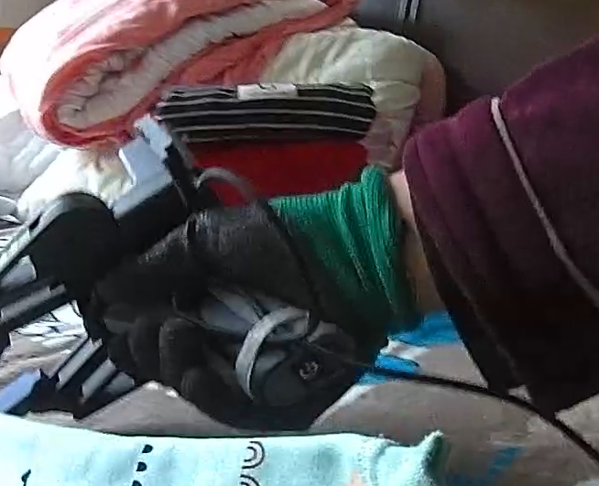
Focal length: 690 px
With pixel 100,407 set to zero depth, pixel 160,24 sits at 0.650 m.
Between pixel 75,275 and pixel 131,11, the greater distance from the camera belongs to pixel 131,11.
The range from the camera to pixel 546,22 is 1.071 m.
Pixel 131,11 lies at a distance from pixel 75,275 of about 0.823 m.
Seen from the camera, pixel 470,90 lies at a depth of 1.157 m.
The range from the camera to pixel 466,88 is 1.161 m.
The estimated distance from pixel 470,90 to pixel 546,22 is 0.182 m.
